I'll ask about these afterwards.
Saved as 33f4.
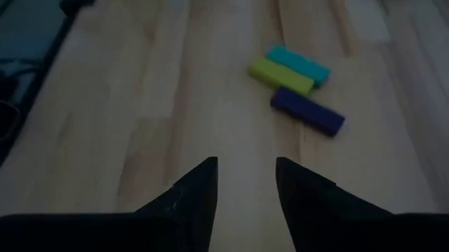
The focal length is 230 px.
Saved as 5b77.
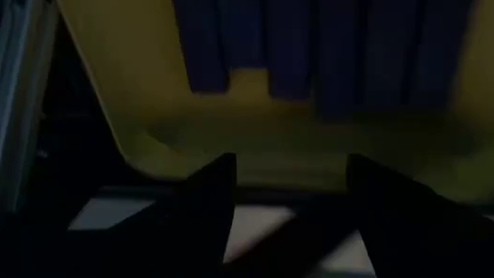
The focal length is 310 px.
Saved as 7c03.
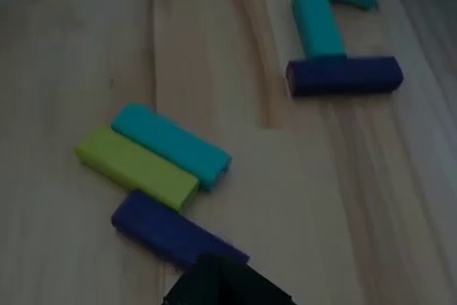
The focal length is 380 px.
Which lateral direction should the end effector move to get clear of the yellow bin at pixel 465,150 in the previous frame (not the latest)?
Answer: left
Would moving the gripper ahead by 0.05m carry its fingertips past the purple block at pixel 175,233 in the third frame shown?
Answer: nope
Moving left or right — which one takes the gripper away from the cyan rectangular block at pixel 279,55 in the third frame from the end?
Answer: left
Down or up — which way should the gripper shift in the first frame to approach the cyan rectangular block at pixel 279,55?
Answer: up
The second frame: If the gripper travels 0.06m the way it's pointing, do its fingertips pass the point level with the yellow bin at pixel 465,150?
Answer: yep
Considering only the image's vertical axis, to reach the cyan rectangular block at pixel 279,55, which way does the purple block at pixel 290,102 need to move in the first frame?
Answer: up
